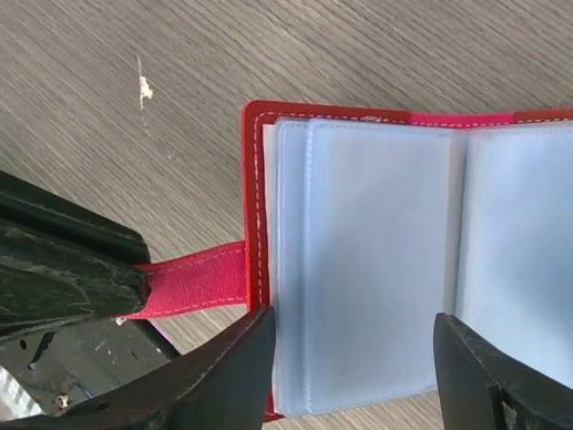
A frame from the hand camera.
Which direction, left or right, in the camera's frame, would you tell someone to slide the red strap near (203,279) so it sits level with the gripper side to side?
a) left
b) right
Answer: b
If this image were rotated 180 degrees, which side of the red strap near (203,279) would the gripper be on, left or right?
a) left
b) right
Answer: a
